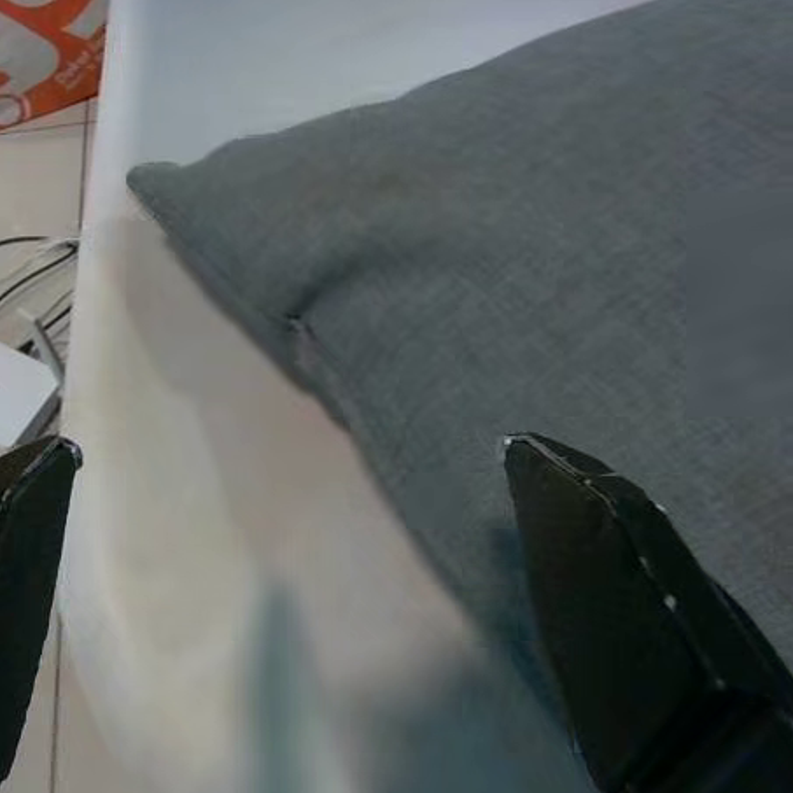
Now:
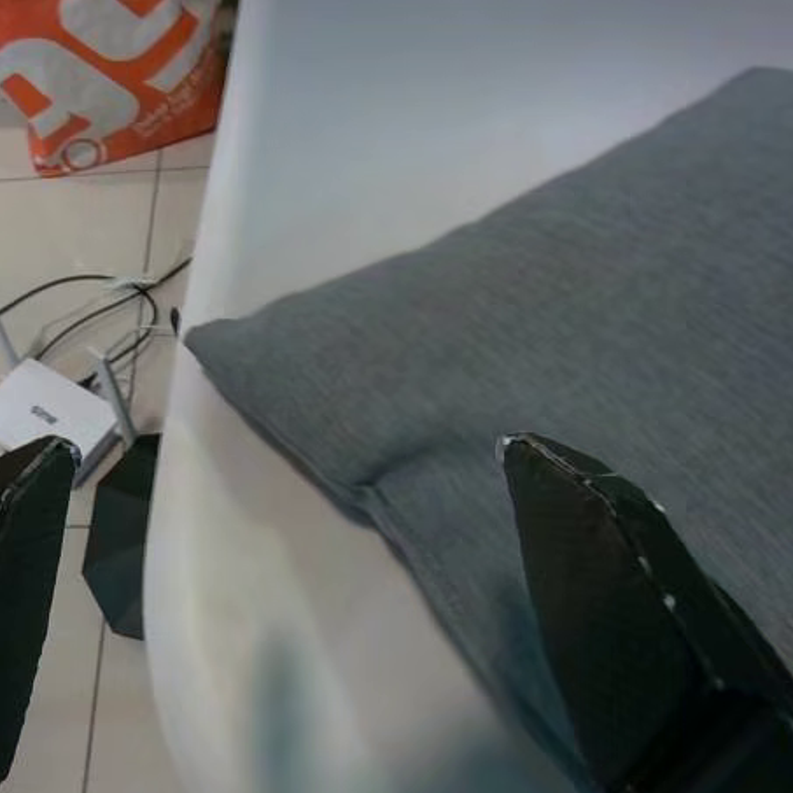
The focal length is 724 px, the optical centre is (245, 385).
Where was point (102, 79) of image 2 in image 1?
[16, 28]
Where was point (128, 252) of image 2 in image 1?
[61, 211]
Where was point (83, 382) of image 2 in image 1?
[21, 348]
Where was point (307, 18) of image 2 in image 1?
out of view
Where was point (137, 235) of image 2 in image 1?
[69, 192]
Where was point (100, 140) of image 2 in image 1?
[22, 95]
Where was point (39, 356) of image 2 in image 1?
out of view
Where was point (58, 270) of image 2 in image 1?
out of view
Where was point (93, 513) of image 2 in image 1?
hidden
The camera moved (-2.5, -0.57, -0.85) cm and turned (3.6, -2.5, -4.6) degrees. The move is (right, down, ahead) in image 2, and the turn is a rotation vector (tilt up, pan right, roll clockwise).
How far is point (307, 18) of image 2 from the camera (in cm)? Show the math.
In image 1: out of view, so can't triangulate
Depth ~ 34.5 cm
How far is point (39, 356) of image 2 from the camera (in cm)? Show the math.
In image 1: out of view, so can't triangulate
Depth ~ 85.3 cm
